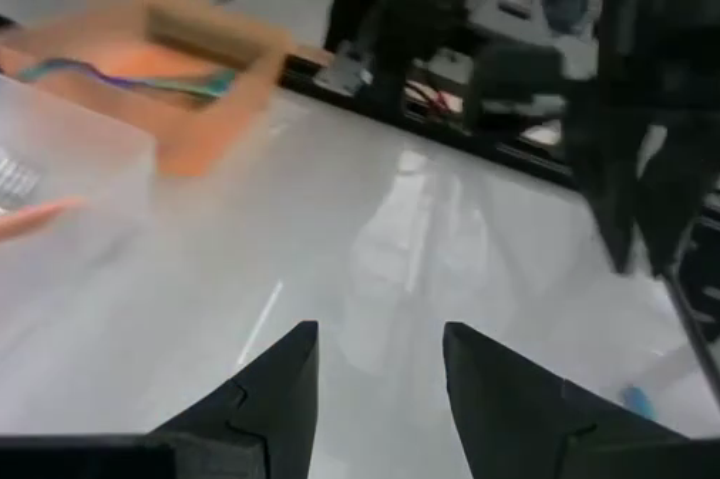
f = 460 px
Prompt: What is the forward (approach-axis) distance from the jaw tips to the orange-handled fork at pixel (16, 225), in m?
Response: 0.20 metres

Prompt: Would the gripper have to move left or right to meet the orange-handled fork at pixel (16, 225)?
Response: left

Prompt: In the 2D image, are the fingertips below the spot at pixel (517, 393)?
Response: no

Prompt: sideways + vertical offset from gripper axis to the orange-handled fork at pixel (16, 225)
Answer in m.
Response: left by 0.23 metres, down by 0.03 metres

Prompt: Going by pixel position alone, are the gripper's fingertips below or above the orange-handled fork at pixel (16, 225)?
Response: below

